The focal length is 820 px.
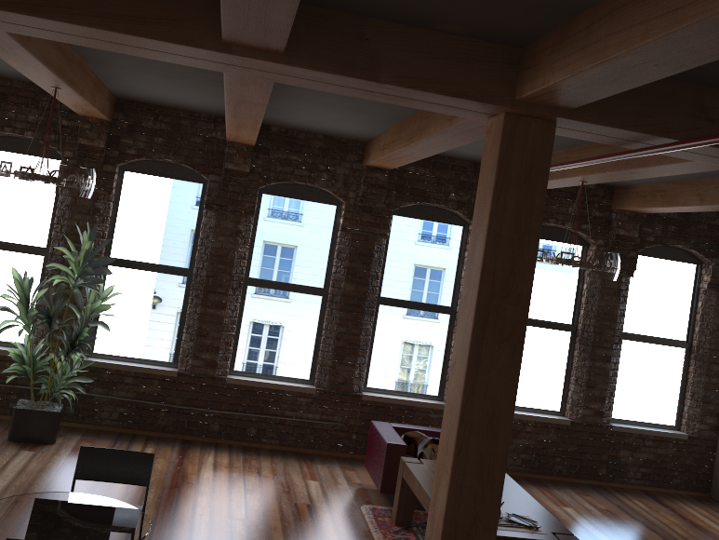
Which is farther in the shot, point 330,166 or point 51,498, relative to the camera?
point 330,166

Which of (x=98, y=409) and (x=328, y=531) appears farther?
(x=98, y=409)

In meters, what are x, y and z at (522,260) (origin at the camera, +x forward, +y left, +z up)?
(4.26, -0.84, 0.05)

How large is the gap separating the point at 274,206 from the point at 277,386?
1.94 m

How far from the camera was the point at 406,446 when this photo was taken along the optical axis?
786 centimetres

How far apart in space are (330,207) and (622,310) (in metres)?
3.59

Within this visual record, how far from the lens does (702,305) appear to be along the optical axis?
9.72m

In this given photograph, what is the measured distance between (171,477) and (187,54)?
4.58 metres

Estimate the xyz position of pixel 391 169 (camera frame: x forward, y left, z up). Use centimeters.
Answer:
(893, -35, 109)

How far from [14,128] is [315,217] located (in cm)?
321

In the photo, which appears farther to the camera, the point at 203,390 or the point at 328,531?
the point at 203,390

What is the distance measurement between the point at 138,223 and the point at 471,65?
18.4 ft

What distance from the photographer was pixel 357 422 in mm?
9081

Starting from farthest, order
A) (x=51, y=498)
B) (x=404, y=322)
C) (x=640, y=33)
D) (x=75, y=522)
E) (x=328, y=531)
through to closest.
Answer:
(x=404, y=322) > (x=328, y=531) > (x=51, y=498) > (x=75, y=522) > (x=640, y=33)

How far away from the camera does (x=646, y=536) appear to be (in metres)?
7.87

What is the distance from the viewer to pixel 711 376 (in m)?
9.70

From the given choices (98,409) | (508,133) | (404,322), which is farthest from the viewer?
(404,322)

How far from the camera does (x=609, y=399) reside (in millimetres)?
9567

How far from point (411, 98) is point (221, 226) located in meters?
4.83

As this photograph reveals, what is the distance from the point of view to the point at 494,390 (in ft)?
14.0

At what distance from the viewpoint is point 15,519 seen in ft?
11.9

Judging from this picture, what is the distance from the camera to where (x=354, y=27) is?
12.9ft

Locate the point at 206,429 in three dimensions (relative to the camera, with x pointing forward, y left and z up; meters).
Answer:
(8.84, 1.60, -1.66)
